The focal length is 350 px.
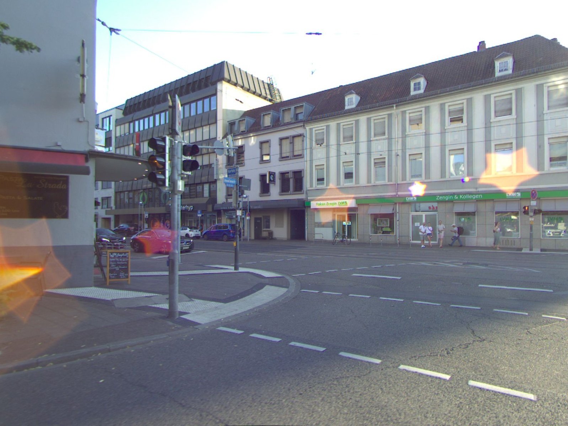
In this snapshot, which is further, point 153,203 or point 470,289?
point 153,203

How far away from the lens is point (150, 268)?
38.7 feet

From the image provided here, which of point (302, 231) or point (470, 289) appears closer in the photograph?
point (470, 289)

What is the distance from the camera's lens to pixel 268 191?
36.9m

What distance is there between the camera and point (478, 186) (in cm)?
2607

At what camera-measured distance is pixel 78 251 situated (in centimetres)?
815

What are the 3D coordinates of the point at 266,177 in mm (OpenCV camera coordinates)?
(-1801, -3455, 35632)

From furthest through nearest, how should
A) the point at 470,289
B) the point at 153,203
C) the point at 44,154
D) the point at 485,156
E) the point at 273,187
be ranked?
1. the point at 153,203
2. the point at 273,187
3. the point at 485,156
4. the point at 470,289
5. the point at 44,154

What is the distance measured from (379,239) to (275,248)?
408 inches

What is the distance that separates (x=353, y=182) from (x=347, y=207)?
3180 mm

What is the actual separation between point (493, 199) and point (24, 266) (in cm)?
2730

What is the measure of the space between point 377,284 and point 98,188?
2317 inches

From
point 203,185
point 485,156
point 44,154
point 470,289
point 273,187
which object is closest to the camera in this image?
point 44,154

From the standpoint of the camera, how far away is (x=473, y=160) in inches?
1036

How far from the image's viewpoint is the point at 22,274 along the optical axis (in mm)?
6721

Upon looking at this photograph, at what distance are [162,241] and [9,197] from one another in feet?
40.0

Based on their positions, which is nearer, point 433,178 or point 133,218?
point 433,178

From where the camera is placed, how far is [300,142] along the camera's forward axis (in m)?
35.1

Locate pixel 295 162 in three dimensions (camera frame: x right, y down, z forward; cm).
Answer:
(111, -481, 3500)

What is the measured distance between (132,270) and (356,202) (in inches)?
924

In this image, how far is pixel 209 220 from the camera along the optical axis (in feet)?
149

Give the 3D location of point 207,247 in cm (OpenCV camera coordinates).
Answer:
(-460, 197, 2075)

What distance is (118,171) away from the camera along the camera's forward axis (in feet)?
37.9
